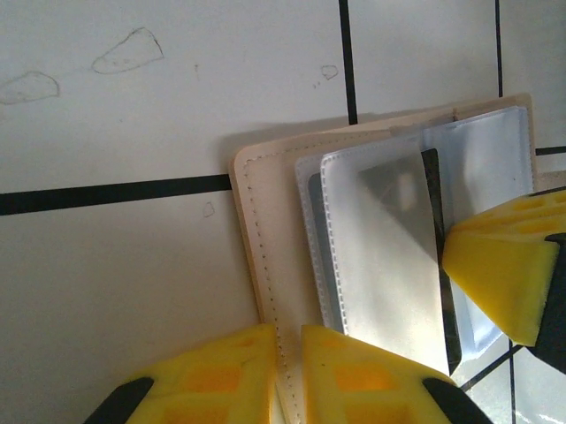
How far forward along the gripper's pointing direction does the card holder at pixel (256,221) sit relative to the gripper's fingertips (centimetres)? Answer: 1.2 cm
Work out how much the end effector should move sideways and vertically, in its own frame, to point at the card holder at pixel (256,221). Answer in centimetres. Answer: 0.8 cm to the left and 3.0 cm up
